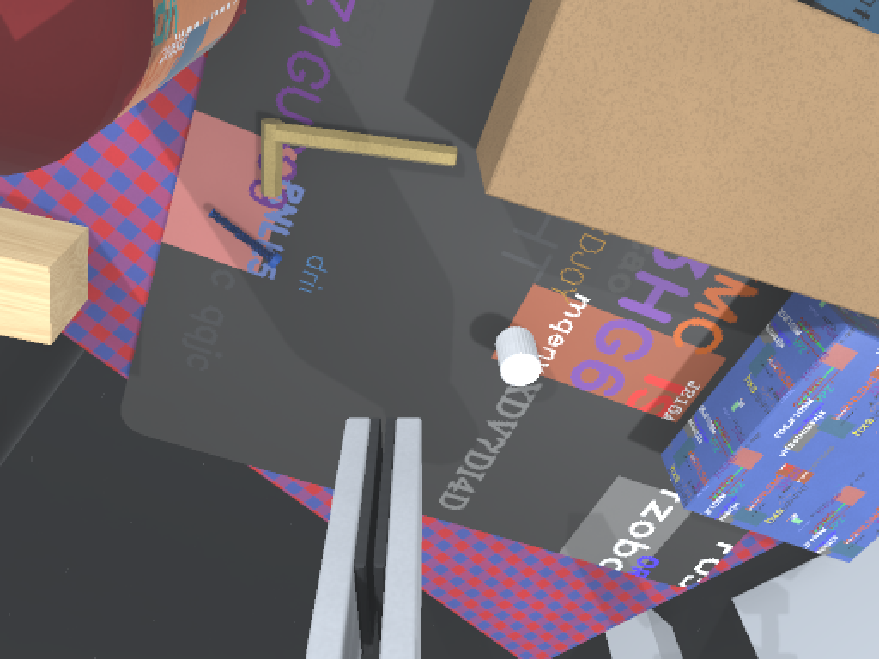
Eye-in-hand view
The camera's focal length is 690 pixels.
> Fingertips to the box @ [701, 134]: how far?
139 mm
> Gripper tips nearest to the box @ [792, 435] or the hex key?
The hex key
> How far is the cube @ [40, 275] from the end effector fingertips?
167 mm
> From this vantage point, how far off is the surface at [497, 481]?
343 mm
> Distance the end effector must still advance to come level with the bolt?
136 mm
